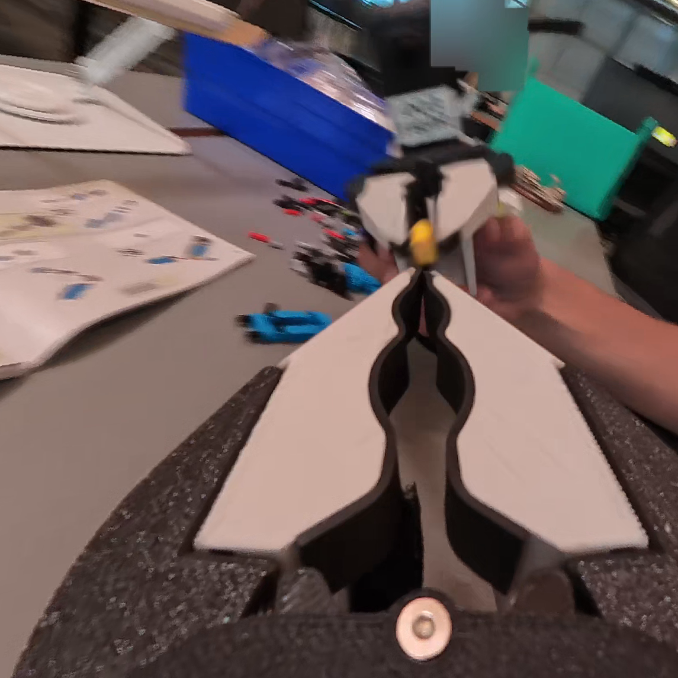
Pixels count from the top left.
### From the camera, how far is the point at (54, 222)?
Approx. 33.2 cm.

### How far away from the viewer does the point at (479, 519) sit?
Approx. 6.8 cm.

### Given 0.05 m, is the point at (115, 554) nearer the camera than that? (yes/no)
No.

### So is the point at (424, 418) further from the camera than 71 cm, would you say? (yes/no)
No.

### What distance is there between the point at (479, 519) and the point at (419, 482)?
Approx. 20.1 cm.

